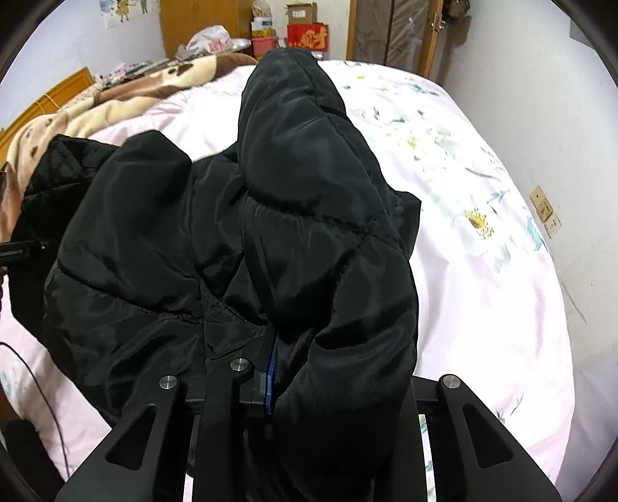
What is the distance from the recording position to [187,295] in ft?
0.508

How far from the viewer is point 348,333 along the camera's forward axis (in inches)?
2.82

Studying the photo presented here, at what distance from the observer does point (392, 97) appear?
520 millimetres

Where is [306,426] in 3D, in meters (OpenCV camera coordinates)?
(-0.001, 0.050, 0.059)

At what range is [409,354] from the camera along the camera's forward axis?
66 millimetres

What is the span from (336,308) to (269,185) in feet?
0.204

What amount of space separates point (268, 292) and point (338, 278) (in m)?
0.035

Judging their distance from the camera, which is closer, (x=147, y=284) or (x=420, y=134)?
(x=147, y=284)

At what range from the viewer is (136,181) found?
149mm

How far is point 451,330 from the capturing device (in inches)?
7.22

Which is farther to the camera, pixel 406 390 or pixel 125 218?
pixel 125 218

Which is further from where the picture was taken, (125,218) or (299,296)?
(125,218)

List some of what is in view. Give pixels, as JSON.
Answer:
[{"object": "socket", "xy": [545, 210]}, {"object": "wall", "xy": [559, 115]}, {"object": "red carton", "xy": [306, 37]}]

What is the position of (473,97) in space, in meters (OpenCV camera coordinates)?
(1.242, -1.219, 1.132)

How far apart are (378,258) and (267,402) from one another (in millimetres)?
59

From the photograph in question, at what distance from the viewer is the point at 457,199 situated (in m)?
0.274

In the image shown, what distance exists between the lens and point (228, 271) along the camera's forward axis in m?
0.155

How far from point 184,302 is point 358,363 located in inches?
5.38
